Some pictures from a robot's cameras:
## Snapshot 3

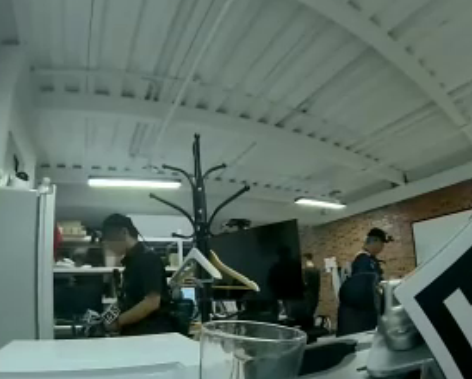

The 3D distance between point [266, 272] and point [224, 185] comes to 2.3 metres.
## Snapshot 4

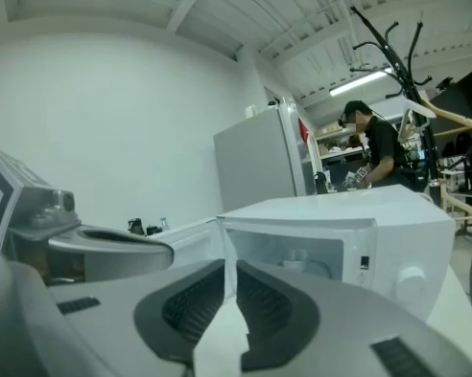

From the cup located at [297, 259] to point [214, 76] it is 1.6 metres.
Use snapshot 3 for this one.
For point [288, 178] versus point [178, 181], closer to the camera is point [178, 181].
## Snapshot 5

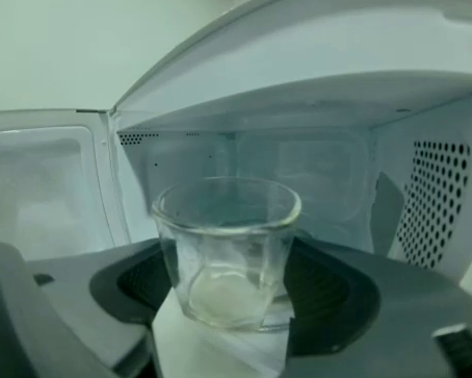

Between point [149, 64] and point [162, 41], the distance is 0.2 metres.
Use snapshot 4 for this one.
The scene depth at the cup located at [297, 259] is 0.3 metres.
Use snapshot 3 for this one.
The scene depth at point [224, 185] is 4.6 metres.
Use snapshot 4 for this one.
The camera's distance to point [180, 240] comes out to 0.3 metres.
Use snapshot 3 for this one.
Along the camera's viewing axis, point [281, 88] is 2.7 metres out.
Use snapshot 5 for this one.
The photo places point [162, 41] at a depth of 0.6 metres.
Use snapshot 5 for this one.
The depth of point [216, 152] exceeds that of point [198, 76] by 0.3 metres.
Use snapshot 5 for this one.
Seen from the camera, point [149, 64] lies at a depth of 0.6 metres.
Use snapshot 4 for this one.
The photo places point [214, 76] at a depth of 1.2 metres.
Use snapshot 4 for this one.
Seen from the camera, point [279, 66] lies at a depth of 1.7 metres.
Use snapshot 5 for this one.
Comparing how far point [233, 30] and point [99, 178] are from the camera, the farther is point [99, 178].
